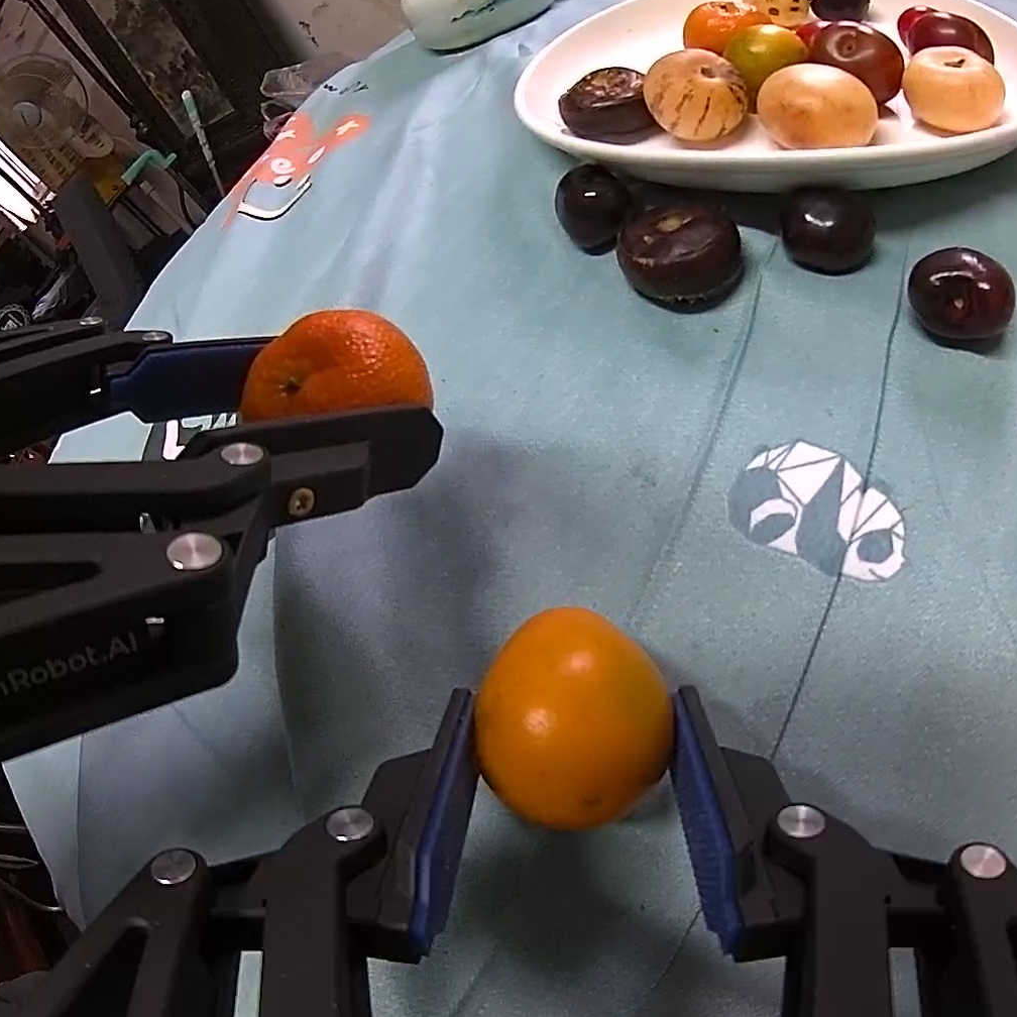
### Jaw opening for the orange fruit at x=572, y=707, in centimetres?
About 3.6 cm, judging by the image.

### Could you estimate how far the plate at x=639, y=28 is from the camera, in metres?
It's roughly 0.265 m from the lens.

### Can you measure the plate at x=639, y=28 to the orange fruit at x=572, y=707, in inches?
The distance is about 14.6 in.

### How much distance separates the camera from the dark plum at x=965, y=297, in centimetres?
I'd say 13.3 cm.

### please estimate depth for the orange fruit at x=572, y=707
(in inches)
3.9 in.

